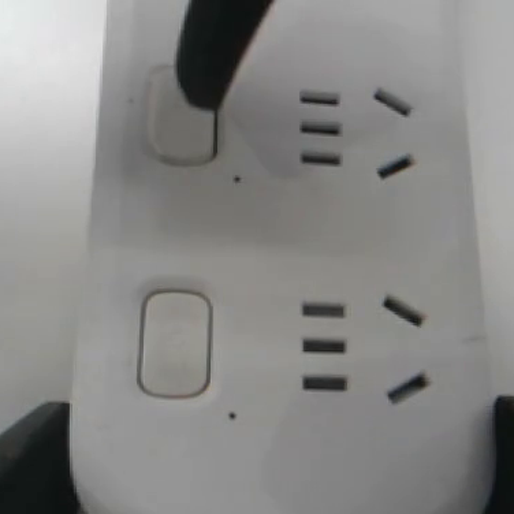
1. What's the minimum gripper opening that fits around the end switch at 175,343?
0.011 m
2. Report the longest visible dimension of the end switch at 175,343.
0.017 m
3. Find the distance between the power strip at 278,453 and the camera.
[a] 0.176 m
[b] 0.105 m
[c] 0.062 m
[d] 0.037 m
b
